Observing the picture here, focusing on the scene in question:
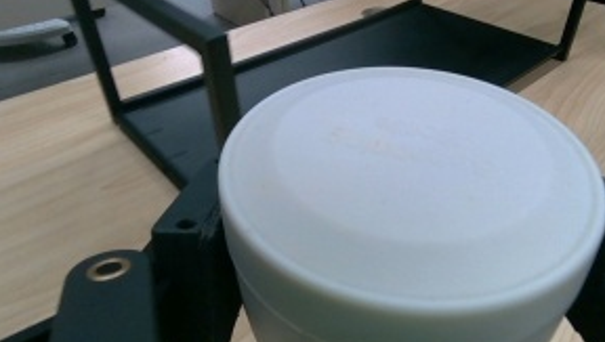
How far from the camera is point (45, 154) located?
0.36m

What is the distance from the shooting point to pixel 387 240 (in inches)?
2.34

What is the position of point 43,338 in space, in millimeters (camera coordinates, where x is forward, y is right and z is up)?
(69, -37, -24)

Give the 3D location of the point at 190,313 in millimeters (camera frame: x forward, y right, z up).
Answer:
(77, -18, -23)

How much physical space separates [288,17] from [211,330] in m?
0.54

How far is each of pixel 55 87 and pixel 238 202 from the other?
1.430ft

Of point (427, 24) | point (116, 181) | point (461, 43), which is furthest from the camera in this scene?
point (427, 24)

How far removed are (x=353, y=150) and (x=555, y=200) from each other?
1.24 inches

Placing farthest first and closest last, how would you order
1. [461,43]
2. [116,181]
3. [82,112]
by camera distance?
[461,43], [82,112], [116,181]

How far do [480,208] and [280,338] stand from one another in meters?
0.04

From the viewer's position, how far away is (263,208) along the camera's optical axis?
6.6 cm

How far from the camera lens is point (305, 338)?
0.205 ft

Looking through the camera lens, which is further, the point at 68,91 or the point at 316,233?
the point at 68,91

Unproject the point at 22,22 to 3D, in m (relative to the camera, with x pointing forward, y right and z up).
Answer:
(1.361, -0.804, 0.431)

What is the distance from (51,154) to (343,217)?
0.35 m

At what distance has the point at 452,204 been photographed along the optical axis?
0.06 metres

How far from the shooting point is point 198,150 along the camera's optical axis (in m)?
0.34

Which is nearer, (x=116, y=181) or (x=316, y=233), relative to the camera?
(x=316, y=233)

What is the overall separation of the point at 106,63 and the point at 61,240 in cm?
13.1

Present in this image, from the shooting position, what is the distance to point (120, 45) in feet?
7.05

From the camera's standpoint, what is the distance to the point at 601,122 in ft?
1.18

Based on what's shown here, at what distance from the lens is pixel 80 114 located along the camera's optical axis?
398 mm
